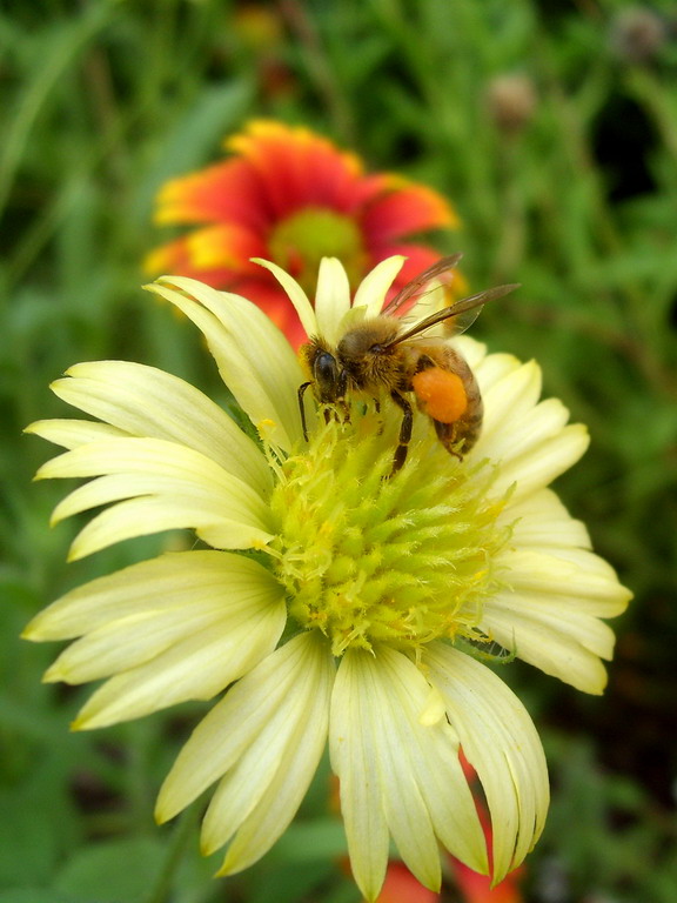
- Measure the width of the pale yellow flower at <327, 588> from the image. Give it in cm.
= 5.0
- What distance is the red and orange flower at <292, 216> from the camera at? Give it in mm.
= 187
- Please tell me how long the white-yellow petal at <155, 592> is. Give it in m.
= 0.018
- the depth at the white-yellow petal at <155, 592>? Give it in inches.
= 4.1
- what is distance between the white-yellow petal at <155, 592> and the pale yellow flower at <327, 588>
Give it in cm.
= 1.9
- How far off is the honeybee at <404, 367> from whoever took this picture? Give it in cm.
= 12.7
